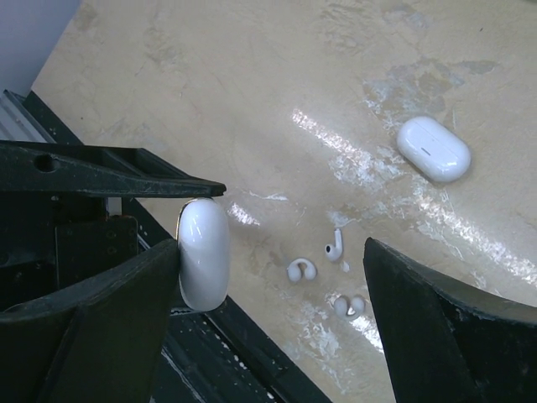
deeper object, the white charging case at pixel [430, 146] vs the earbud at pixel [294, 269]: earbud
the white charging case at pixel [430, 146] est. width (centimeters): 3.8
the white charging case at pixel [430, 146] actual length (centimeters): 6.7
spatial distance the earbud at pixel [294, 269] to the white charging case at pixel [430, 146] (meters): 0.168
